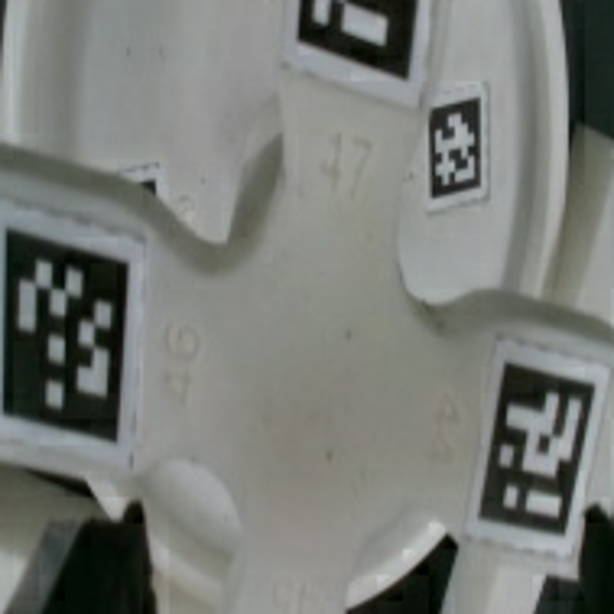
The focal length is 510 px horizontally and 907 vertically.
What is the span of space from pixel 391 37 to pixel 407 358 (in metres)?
0.03

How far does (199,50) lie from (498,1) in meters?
0.11

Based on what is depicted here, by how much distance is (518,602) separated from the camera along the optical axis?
0.680ft

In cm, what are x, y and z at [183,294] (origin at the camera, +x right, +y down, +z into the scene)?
(-2.1, -0.1, 9.0)

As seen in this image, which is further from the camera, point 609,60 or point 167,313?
point 609,60

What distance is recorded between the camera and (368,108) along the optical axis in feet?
0.28

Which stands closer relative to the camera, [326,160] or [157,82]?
[326,160]

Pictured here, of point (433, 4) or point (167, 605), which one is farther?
point (167, 605)

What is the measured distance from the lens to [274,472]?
0.10 metres

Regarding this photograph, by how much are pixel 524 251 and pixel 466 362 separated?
118 mm

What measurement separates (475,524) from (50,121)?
0.522 ft

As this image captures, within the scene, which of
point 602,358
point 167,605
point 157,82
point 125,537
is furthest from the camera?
point 167,605

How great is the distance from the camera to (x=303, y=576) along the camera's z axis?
0.10 metres

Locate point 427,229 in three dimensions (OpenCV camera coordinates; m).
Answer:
(0.048, -0.017, 0.201)

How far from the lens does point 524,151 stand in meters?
0.19

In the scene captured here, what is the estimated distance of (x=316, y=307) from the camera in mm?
92

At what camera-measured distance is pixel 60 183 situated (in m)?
0.09

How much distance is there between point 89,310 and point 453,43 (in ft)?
0.48

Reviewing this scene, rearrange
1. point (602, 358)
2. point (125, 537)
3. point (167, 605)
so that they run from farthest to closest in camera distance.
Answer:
point (167, 605) > point (602, 358) > point (125, 537)

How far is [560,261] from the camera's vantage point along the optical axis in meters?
0.19

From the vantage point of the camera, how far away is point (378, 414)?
0.10 meters

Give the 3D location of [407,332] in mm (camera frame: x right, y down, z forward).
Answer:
(19, 3, 94)

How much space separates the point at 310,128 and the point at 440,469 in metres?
0.04
